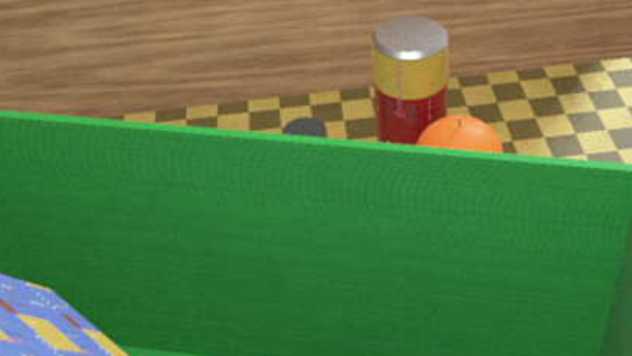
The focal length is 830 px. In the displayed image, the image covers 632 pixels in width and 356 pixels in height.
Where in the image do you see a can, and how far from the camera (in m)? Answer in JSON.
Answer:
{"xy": [409, 76], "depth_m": 0.705}

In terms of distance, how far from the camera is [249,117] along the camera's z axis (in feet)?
2.790

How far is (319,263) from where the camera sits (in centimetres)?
52.8

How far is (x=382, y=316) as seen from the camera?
0.550 m

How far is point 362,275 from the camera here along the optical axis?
52.7cm

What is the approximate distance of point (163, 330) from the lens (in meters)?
0.619

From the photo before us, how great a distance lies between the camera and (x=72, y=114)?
1.075 m

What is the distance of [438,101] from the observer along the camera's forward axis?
733 mm
